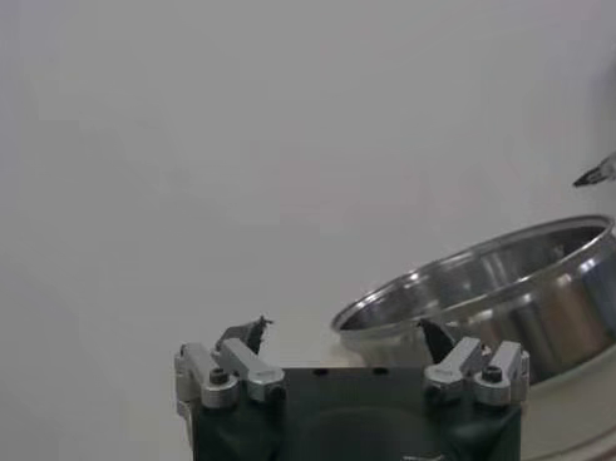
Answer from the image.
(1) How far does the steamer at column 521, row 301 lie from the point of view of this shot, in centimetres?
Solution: 28.5
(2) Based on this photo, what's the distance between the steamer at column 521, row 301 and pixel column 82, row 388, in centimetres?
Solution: 65.6
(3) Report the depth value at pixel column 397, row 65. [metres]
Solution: 0.787
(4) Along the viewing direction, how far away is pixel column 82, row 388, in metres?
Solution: 0.654
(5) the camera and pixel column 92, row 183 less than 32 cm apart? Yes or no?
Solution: No.
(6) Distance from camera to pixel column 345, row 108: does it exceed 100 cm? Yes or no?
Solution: No.
